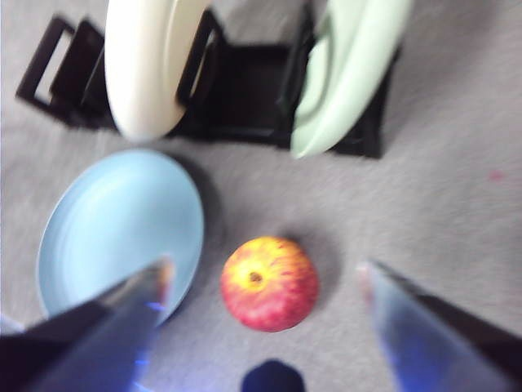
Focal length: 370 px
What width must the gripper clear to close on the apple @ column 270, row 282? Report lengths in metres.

0.071 meters

